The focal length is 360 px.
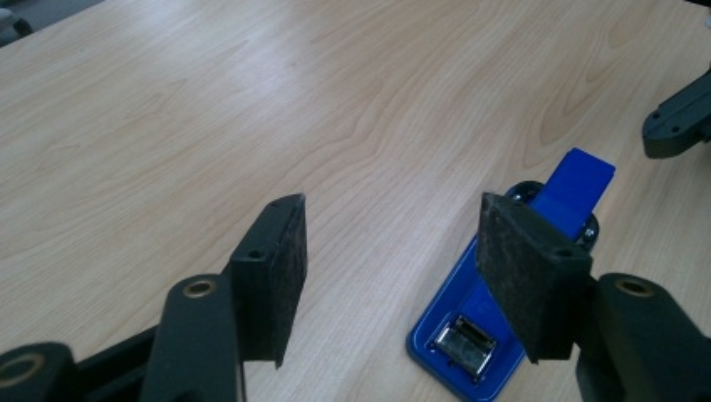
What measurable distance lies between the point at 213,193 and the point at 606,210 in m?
0.26

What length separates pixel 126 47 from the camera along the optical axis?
34.7 centimetres

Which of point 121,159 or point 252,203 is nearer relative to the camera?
point 252,203

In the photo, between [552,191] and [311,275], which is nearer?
[552,191]

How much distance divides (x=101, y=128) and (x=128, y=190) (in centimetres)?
7.5

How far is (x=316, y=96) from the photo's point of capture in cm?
29.9

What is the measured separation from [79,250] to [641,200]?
36.1cm

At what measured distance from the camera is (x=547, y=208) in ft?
0.56

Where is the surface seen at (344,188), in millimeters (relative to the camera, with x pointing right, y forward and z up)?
(-6, 247, 8)

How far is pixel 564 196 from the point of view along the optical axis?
0.570 feet

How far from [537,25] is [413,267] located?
281mm

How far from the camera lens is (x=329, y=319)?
0.20 metres

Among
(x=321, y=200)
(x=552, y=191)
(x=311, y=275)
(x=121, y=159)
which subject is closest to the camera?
(x=552, y=191)

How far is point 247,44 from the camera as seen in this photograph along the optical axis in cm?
34.3

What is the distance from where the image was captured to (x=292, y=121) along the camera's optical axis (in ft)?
0.93

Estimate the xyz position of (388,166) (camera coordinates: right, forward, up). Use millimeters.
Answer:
(24, 256, 24)

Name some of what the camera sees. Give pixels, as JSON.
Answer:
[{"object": "blue stapler", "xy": [461, 297]}]

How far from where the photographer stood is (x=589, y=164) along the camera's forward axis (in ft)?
0.60
